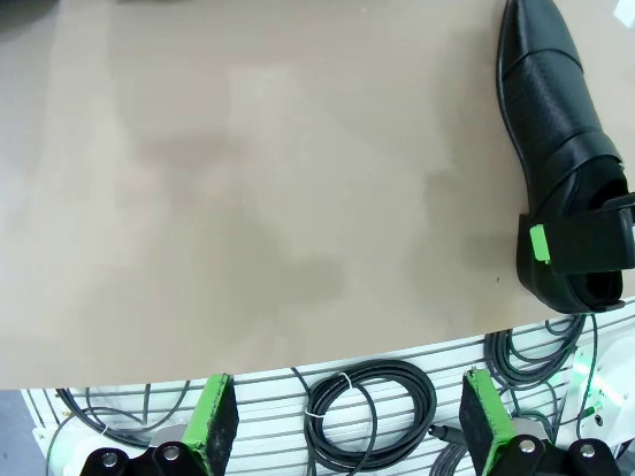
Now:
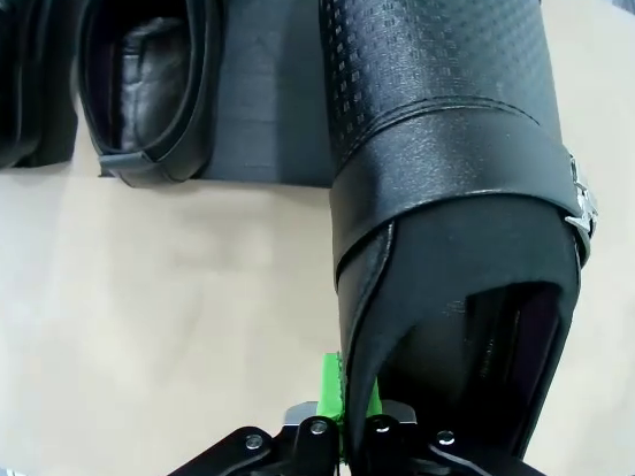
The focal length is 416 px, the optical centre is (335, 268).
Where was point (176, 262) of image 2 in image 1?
[195, 67]
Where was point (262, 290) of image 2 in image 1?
[297, 79]
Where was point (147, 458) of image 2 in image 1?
[189, 310]
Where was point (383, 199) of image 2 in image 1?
moved
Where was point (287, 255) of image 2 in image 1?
[319, 40]
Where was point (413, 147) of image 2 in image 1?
moved
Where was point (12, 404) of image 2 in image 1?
[19, 299]
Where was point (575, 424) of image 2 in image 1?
hidden
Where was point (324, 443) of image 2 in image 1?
on the gripper
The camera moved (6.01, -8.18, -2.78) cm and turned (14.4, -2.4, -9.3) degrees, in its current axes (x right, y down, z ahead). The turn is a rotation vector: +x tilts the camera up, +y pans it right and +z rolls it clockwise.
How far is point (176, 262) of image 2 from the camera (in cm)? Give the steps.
Same point in image 1: (195, 67)
Lens distortion: too large to triangulate
Depth: about 32.2 cm
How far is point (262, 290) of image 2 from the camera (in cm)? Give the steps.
Same point in image 1: (297, 79)
Lens distortion: too large to triangulate
Depth: about 33.1 cm
